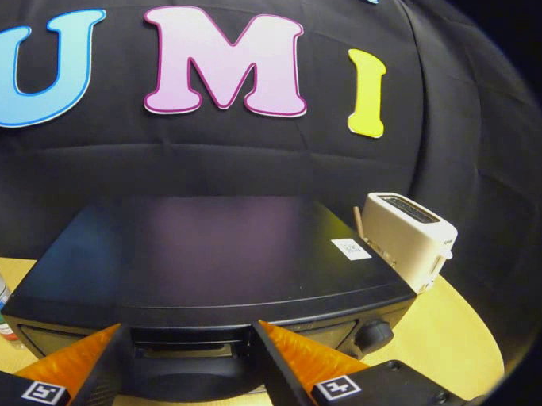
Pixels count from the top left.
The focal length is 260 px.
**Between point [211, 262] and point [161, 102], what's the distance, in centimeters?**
about 39 cm

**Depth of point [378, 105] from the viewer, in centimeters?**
about 62 cm

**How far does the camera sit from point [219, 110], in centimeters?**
about 47 cm

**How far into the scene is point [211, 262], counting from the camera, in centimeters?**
about 19 cm

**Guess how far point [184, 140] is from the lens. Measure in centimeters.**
about 47 cm

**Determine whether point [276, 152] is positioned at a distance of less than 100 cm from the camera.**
yes

